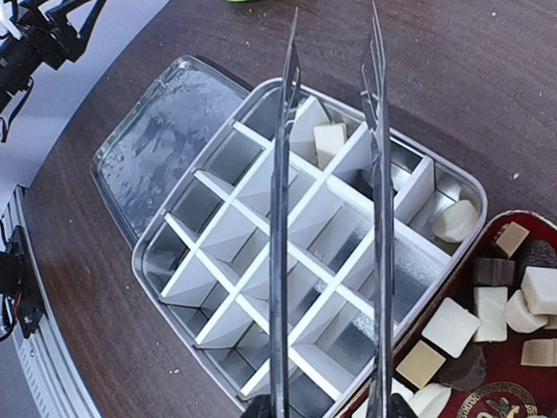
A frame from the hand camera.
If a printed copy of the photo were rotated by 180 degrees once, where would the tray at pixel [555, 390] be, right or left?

left

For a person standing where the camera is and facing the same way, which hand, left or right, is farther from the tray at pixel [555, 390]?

left

